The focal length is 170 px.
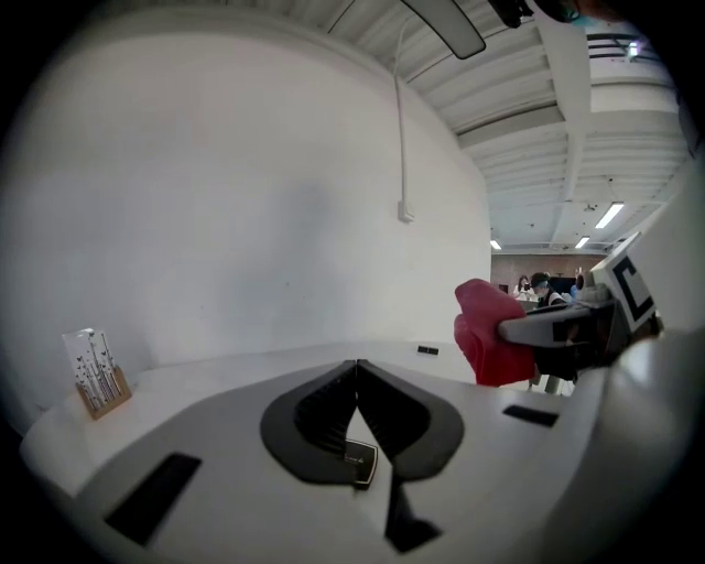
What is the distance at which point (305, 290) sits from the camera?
1.673 ft

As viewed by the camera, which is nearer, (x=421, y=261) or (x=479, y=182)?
(x=421, y=261)

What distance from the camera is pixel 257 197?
0.41m

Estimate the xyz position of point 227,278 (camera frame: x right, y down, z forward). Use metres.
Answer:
(-0.333, -0.012, 0.383)

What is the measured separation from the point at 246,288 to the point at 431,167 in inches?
46.22

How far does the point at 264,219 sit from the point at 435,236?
888 millimetres

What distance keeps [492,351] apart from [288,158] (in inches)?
26.04

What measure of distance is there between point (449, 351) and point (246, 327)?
0.69m

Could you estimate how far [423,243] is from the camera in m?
0.84

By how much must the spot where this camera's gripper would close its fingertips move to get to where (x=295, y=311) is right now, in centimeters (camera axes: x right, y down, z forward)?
(-18.3, 3.5, 38.6)

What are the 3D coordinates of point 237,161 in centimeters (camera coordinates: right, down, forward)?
(-32.9, -34.8, 35.6)

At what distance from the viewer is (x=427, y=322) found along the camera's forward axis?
92.1 cm

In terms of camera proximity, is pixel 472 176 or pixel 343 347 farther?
pixel 472 176

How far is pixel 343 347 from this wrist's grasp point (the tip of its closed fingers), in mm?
484

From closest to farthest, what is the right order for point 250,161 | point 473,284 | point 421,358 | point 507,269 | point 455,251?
point 473,284, point 250,161, point 421,358, point 455,251, point 507,269

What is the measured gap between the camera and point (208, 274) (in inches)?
13.96

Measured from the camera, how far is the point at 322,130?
0.48 metres

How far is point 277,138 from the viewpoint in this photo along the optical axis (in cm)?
40.4

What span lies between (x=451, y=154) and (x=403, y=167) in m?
0.80

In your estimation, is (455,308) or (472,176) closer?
(455,308)

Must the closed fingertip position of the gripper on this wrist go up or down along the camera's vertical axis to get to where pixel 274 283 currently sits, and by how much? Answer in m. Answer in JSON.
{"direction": "up", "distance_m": 0.050}

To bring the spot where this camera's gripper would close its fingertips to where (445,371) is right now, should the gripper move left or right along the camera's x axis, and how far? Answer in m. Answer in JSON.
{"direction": "right", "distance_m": 0.261}

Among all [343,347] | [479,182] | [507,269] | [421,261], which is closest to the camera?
[343,347]

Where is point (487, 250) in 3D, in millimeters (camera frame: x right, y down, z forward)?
(1613, -384, 1651)

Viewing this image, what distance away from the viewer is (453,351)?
0.54 meters

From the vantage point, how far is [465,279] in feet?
4.00

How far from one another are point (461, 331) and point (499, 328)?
0.165 ft
